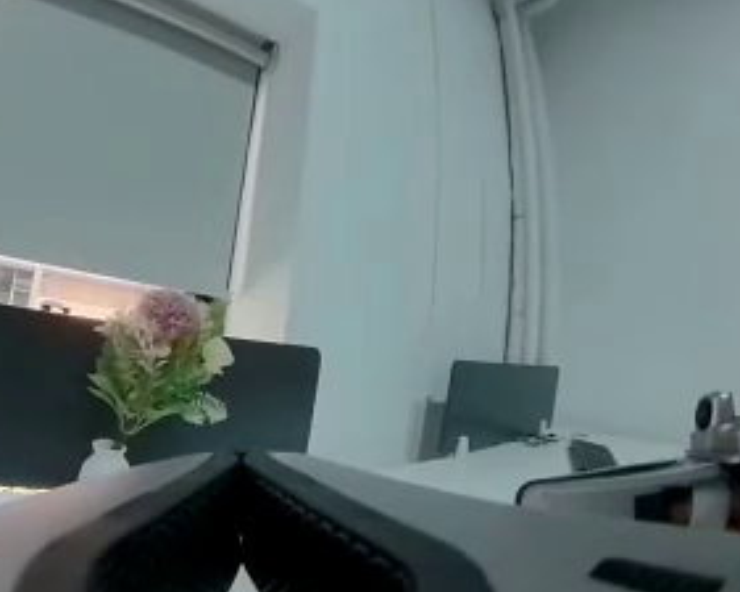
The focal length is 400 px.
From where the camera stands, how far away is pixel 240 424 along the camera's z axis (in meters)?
0.57

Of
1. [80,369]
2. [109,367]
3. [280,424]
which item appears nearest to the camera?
[109,367]

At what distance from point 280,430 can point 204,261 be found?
403 millimetres

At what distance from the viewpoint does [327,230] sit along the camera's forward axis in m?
0.81

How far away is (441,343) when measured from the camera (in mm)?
1164

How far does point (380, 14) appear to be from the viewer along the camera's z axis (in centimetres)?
99.4

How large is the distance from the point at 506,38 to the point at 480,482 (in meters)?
1.74

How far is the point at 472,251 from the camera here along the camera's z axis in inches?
51.59

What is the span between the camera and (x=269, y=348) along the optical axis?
60.4 cm

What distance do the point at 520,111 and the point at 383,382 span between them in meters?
1.27

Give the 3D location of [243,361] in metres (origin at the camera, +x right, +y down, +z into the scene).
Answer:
(-0.184, 0.101, 0.570)

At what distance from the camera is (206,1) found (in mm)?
715

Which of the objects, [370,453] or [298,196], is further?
[370,453]

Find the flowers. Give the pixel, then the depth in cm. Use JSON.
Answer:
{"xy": [159, 361], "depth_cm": 35.5}

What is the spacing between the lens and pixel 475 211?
1.33 m

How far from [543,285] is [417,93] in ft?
2.90

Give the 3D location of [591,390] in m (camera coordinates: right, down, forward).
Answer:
(0.859, 0.361, 1.540)

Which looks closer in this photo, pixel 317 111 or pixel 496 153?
pixel 317 111
